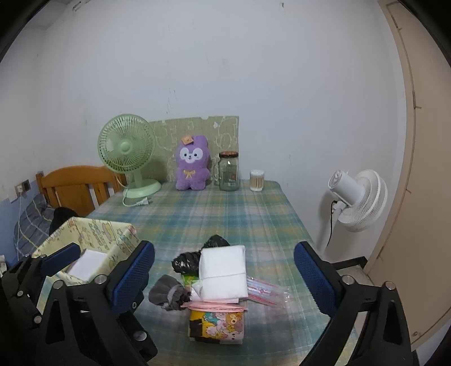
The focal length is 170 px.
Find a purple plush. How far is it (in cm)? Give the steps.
Pixel: (191, 156)
Opposite edges: (177, 162), (207, 162)
Size in the image = 207 − 177 = 30 px
Actual size ≈ 12.0 cm
Depth = focal length × actual size ÷ size in the image = 170 × 12.0 ÷ 30 = 68.0 cm
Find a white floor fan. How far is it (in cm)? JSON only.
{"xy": [360, 194], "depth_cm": 54.6}
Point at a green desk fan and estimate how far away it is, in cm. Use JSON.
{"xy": [126, 142], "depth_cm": 49.4}
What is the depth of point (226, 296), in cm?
21.1
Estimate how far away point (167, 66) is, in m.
0.563
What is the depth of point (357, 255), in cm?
96.5
